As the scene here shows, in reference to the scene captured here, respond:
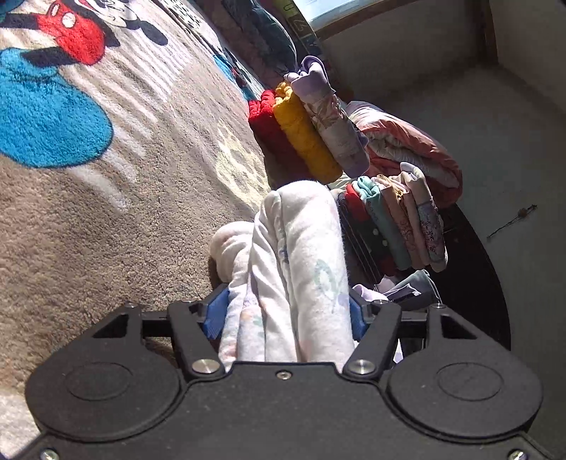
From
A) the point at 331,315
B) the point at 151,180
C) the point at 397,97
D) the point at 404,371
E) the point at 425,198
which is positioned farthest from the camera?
the point at 397,97

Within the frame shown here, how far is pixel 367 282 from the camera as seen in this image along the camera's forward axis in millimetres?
541

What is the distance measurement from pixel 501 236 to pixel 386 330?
145.5 centimetres

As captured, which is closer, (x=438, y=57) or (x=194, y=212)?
(x=194, y=212)

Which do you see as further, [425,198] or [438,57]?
[438,57]

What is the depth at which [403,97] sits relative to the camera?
1759mm

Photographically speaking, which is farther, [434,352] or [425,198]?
[425,198]

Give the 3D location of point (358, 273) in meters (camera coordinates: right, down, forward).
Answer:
(0.155, 0.095, 0.535)

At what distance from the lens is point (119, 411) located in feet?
0.127

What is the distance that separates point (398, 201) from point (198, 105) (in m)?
0.400

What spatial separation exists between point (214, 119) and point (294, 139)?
17.7cm

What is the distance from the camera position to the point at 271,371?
0.060 meters

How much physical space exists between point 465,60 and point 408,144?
171.0cm

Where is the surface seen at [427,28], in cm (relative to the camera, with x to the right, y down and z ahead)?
(107.4, -150.2, 133.9)

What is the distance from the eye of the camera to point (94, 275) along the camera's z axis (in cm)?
8.8

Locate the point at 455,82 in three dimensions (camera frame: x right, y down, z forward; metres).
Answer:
(1.385, -1.184, 1.571)

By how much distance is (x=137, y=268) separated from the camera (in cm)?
11.0

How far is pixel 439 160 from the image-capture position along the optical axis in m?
0.940

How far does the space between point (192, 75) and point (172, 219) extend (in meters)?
0.251

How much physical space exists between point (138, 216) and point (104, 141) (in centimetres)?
5.1

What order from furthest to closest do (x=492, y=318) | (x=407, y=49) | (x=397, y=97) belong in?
1. (x=397, y=97)
2. (x=407, y=49)
3. (x=492, y=318)

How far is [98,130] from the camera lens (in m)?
0.117

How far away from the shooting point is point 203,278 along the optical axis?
0.504ft
